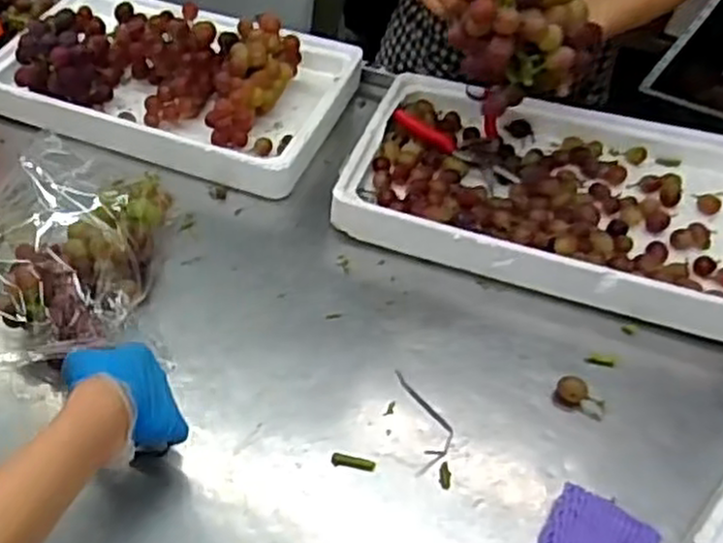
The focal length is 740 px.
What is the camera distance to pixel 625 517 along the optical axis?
2.231 ft

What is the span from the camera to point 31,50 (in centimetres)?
100.1

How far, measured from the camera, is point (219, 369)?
29.75 inches

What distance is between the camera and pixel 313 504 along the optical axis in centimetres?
65.7

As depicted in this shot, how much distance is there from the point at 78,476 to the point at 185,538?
0.524 feet

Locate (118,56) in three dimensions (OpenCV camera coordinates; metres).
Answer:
(-0.372, -0.326, 1.127)

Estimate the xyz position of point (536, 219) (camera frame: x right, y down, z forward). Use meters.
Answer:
(0.206, -0.058, 0.967)

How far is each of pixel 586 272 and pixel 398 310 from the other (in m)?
0.211

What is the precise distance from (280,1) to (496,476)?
6.020ft

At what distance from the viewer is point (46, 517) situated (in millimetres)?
461

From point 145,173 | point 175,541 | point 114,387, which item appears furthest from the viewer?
point 145,173

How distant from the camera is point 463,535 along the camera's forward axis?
0.667 meters

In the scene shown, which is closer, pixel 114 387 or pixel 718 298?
pixel 114 387

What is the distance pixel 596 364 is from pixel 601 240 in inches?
7.36

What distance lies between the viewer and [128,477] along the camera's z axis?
2.162 feet

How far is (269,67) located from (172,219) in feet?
0.910

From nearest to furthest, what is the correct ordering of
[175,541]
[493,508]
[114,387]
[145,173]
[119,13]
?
[114,387], [175,541], [493,508], [145,173], [119,13]

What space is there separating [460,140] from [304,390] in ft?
1.600

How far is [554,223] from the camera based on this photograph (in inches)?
37.93

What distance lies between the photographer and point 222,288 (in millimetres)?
842

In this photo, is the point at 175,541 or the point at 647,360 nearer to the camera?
the point at 175,541

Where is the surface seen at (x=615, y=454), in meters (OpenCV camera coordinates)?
(0.244, 0.182, 0.756)

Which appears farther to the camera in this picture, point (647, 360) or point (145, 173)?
point (145, 173)
